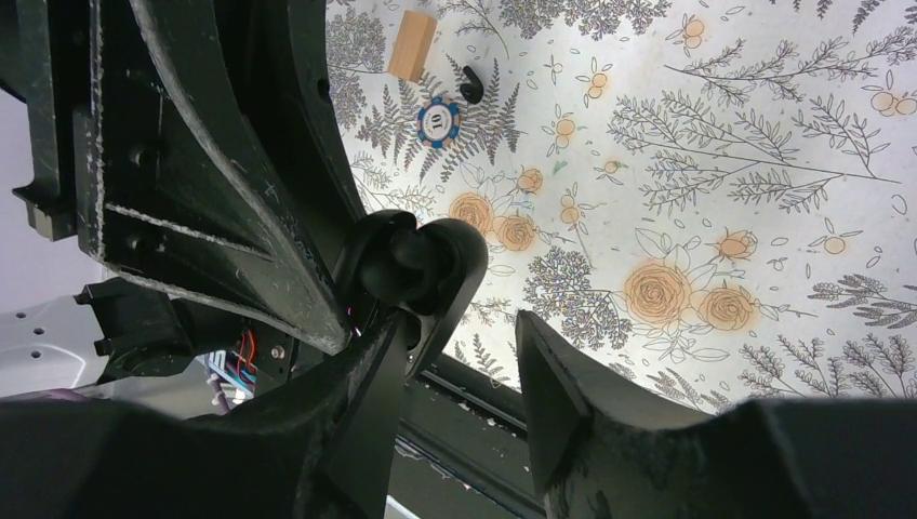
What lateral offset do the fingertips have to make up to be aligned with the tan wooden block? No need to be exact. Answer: Left: 34mm
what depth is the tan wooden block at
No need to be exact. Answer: 363mm
